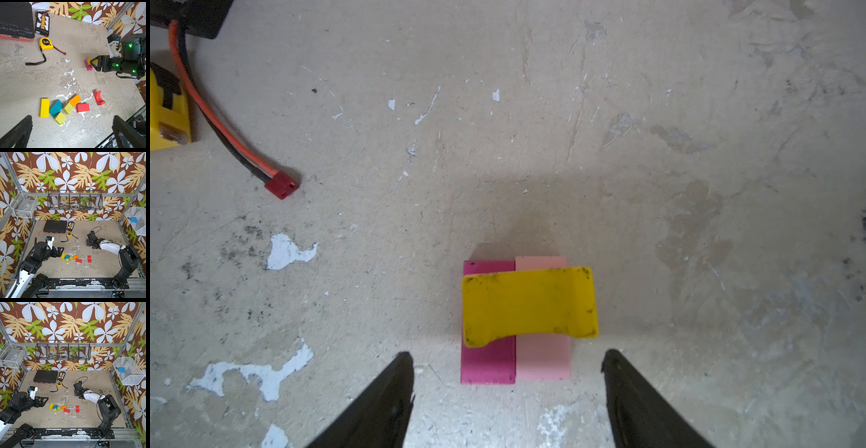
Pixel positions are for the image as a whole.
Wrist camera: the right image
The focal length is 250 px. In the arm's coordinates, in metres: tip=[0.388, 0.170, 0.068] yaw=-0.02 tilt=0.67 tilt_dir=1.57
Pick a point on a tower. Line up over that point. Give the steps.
Tower: at (529, 306)
Where the gripper would land: (505, 341)
Error right in the picture ≈ 0.011 m
Error up in the picture ≈ 0.019 m
Picture right, in the arm's axes = (cos(yaw), sin(yaw)) = (cos(-0.02), sin(-0.02)) = (1.000, -0.020)
Picture up, in the arm's axes = (-sin(yaw), cos(yaw)) = (0.020, 1.000)
Move = error right · picture right + error up · picture up = 0.011 · (1.000, -0.020) + 0.019 · (0.020, 1.000) = (0.011, 0.019) m
Goal = tip + move = (0.388, 0.170) + (0.011, 0.019) = (0.399, 0.189) m
Distance to move = √(0.011² + 0.019²) = 0.022 m
Lined up to begin with (within 0.02 m)? 0.022 ≥ 0.02, so no
